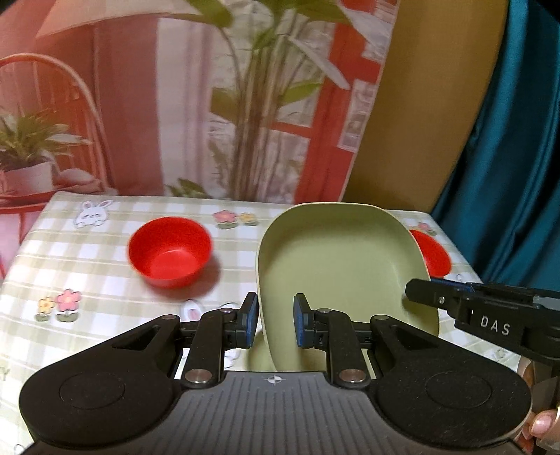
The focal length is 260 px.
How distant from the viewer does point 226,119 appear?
1.338ft

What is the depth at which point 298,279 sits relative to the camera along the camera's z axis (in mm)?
186

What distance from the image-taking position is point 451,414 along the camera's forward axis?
0.124 feet

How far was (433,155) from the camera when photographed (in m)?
0.509

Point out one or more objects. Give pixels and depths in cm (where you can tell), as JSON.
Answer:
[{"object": "table", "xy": [88, 280], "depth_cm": 29.1}, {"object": "pale green square plate", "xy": [343, 273], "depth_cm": 19.7}, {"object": "teal curtain", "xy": [508, 175]}]

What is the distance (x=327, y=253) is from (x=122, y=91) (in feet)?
1.289

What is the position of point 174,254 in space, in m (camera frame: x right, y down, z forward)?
(-0.144, 0.027, 0.350)

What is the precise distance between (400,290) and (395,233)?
0.158ft

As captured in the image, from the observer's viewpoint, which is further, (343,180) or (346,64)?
(343,180)

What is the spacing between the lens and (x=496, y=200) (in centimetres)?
45.6

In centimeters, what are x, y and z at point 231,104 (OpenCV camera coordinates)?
(-7.4, -21.4, 38.7)

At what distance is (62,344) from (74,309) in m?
0.052

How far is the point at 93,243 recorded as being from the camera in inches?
13.39

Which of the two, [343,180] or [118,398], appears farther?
[343,180]

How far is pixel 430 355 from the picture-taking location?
6.1 centimetres

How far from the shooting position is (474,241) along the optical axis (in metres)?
0.531

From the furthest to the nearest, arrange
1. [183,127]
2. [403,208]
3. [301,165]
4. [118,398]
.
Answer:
1. [403,208]
2. [301,165]
3. [183,127]
4. [118,398]

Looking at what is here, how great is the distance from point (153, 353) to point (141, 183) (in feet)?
1.608
